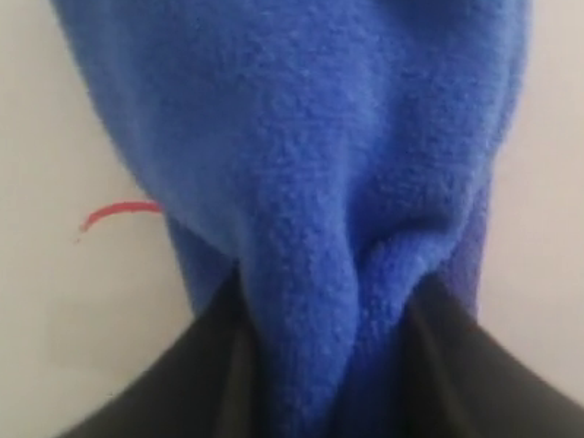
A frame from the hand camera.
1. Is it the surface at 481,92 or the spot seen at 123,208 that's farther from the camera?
The spot seen at 123,208
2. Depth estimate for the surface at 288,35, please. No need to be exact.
4 in
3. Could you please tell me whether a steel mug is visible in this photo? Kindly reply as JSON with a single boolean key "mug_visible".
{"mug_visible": false}
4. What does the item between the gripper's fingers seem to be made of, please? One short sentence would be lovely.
It seems to be made of soft, fuzzy fabric.
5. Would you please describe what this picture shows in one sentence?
A gripper with dark fingers holds a bunched blue cloth over a pale surface, with a curved red line visible to the left of the cloth.
